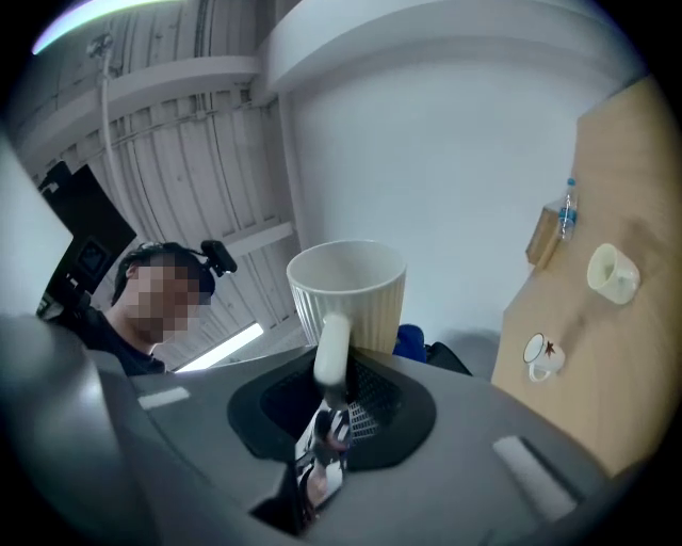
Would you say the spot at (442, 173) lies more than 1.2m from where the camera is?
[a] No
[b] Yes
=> [a]
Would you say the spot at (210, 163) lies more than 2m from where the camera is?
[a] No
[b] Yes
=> [a]
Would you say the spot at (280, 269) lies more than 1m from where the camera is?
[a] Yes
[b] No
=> [a]
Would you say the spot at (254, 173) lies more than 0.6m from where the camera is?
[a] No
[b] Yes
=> [b]
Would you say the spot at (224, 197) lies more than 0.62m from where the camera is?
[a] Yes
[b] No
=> [a]
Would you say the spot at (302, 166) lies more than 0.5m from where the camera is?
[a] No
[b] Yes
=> [b]
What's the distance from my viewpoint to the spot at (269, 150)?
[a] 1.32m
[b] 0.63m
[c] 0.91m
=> [a]
